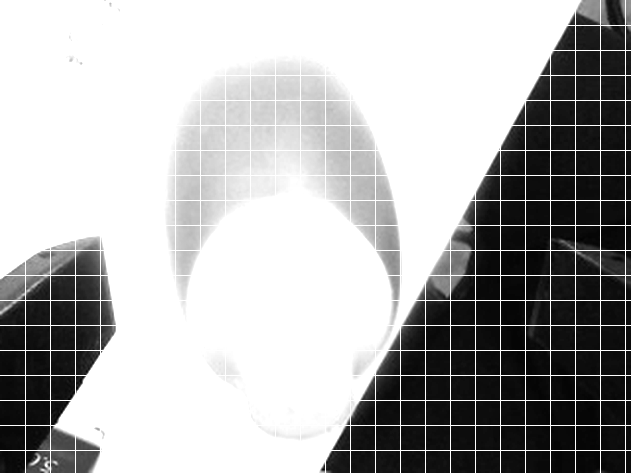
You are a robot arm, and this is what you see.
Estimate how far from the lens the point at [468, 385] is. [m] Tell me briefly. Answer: The z-distance from the camera to the point at [468, 385] is 0.403 metres.
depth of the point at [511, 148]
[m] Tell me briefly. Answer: Looking through the camera, the point at [511, 148] is about 0.374 metres away.
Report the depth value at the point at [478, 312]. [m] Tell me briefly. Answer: The distance between the lens and the point at [478, 312] is 0.433 metres.
